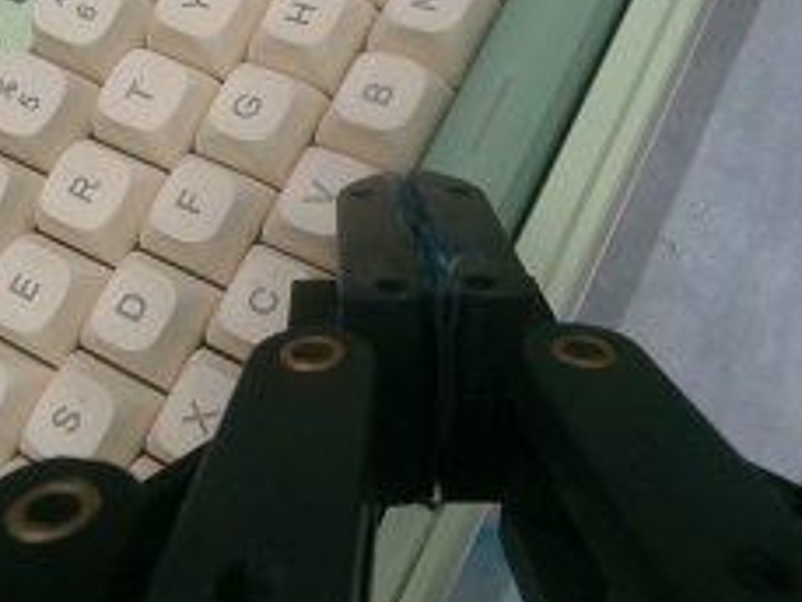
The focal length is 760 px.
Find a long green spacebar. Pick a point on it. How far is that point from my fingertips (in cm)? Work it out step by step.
Where the fingertips would meet: at (398, 254), depth: about 10.8 cm
Long green spacebar: at (530, 68), depth: about 11.8 cm
Forward = object depth - fingertip depth = 11.8 - 10.8 = 1.0 cm
Right of the fingertips: about 2.1 cm
Down from the fingertips: about -3.0 cm
Distance = sqrt(forward^2 + right^2 + down^2) = sqrt(1.0^2 + 2.1^2 + (-3.0)^2) = 3.8 cm
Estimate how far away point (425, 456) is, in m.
0.089
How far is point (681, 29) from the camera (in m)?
0.125
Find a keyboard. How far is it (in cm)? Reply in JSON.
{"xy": [61, 197], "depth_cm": 12.4}
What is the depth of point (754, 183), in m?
0.134
